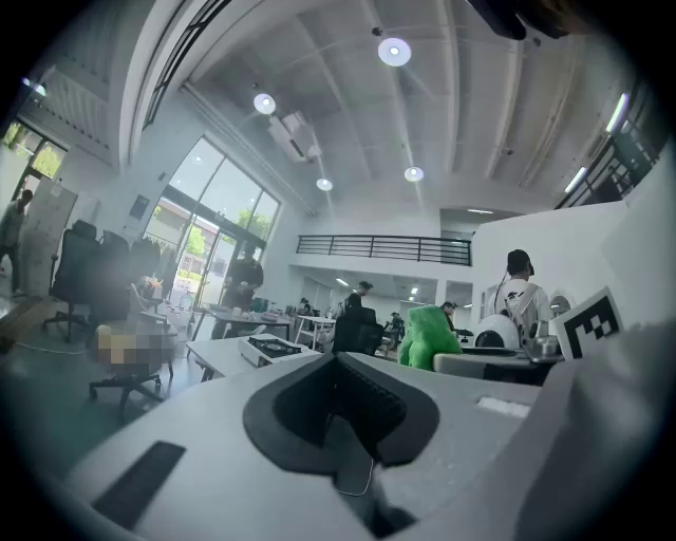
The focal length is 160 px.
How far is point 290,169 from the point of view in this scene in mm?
5041

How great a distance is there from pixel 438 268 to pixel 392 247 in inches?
59.06

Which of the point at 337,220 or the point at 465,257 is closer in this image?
the point at 465,257

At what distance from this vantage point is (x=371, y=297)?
21.326ft

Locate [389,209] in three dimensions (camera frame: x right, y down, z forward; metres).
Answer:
(1.848, -2.136, 5.154)

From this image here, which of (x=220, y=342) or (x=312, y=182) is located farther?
(x=312, y=182)

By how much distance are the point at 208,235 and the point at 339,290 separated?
5.434m

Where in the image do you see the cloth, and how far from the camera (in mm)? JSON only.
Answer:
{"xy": [429, 336], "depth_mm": 165}

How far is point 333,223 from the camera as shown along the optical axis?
5906 mm

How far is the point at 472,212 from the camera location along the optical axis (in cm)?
444.1

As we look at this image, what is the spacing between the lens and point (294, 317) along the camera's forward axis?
582.5 centimetres

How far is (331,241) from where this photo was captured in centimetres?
569.4

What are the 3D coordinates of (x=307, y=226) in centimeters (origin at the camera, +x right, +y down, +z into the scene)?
(-116.1, -185.9, 641.9)

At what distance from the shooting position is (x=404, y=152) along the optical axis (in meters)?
4.049

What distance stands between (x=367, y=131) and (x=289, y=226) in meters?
4.168

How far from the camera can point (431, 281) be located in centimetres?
429.7

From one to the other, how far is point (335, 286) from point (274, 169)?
210.07 inches

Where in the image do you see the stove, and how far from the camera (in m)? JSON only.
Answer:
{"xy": [268, 346], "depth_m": 0.743}

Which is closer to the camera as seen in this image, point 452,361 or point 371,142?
point 452,361
